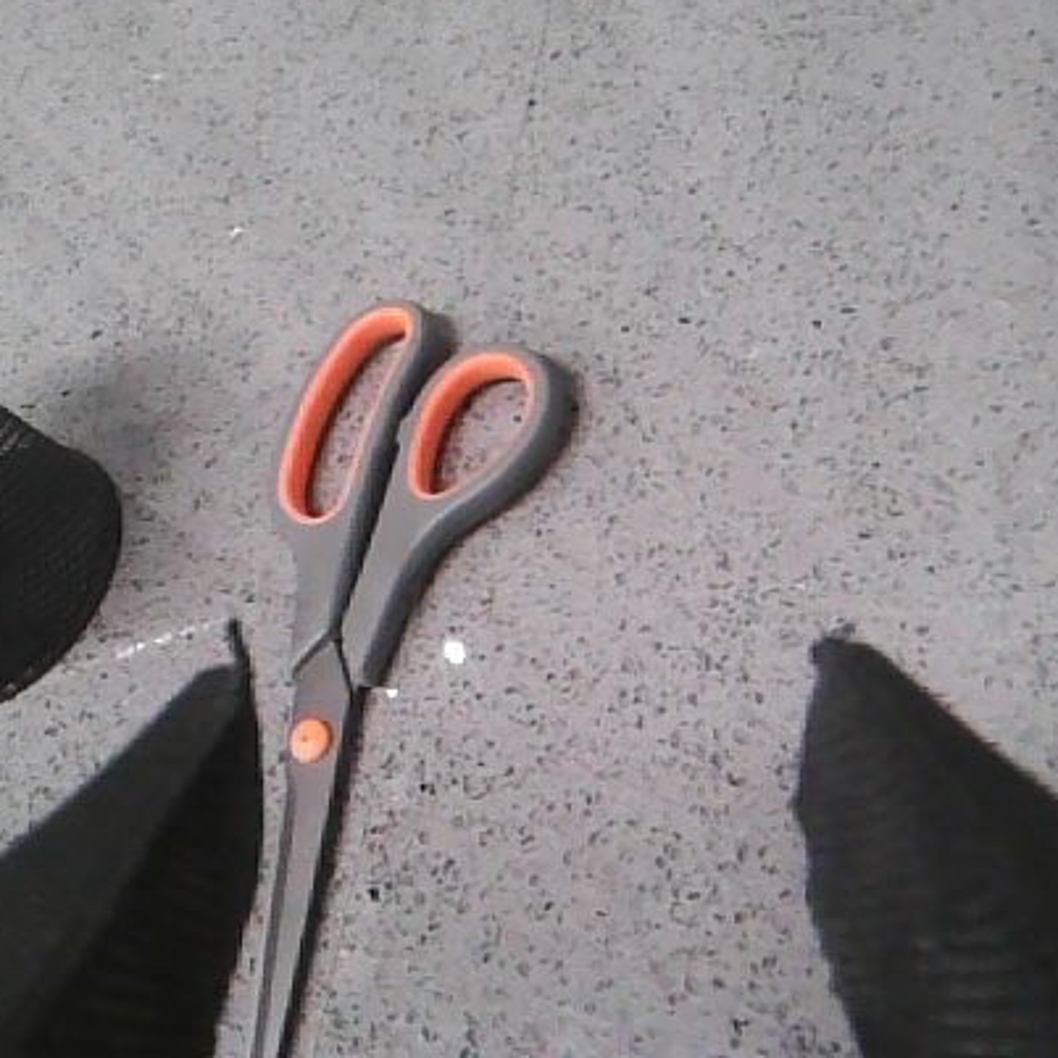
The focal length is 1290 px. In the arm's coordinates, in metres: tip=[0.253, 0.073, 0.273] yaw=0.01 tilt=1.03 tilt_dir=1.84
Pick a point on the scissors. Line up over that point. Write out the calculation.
Scissors: at (367, 556)
Spot straight below the gripper: (891, 1025)
Error right in the image ≈ -0.106 m
Error up in the image ≈ 0.112 m
Image right, in the arm's axes = (cos(yaw), sin(yaw)) = (cos(0.01), sin(0.01)) = (1.000, 0.010)
Image up, in the arm's axes = (-sin(yaw), cos(yaw)) = (-0.010, 1.000)
Move = error right × image right + error up × image up = -0.106 × (1.000, 0.010) + 0.112 × (-0.010, 1.000) = (-0.107, 0.111) m
Goal = tip + move = (0.253, 0.073) + (-0.107, 0.111) = (0.146, 0.184) m
Distance to move = √((-0.107)² + 0.111²) = 0.154 m
Lined up to begin with (within 0.02 m)? 0.154 ≥ 0.02, so no
